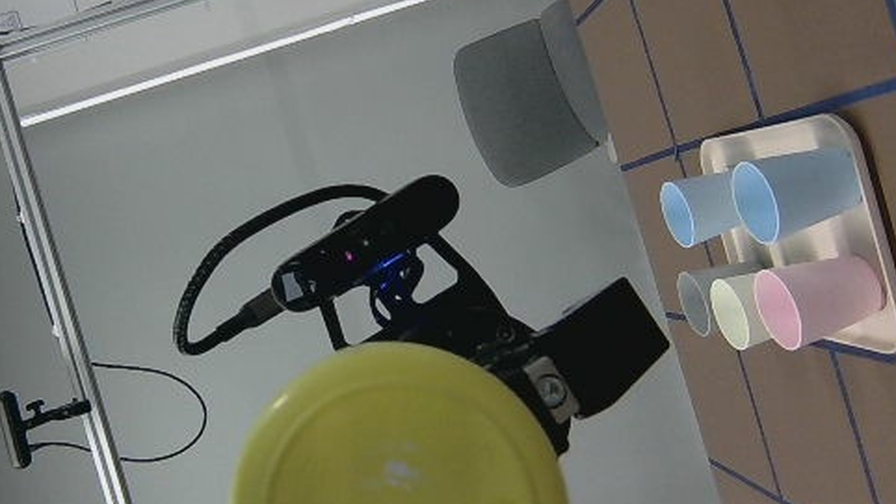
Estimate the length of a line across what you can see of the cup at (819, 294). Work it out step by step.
True size ≈ 6.3 cm
Edges: (807, 263), (834, 331)
Size in the image = √((834 - 807)² + (331 - 263)²) = 73 px
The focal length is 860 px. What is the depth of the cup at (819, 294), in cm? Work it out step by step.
Depth = focal length × true size / size in the image = 860 × 6.3 / 73 = 74.2 cm
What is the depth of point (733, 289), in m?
0.877
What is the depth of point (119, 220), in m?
2.663
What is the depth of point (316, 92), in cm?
261.6
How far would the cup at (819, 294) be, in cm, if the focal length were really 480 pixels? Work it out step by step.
Depth = focal length × true size / size in the image = 480 × 6.3 / 73 = 41.4 cm
